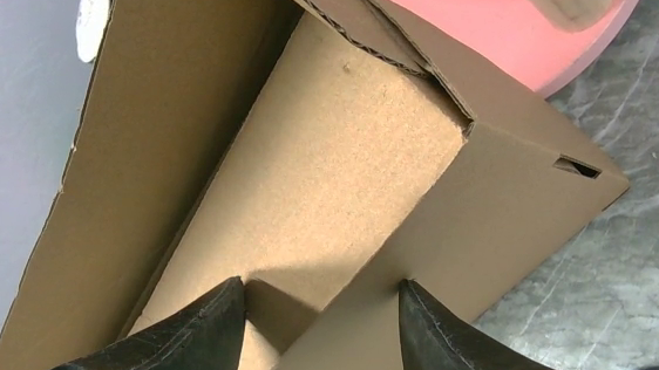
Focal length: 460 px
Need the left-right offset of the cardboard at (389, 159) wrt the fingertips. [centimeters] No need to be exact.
Roughly 2 cm to the right.
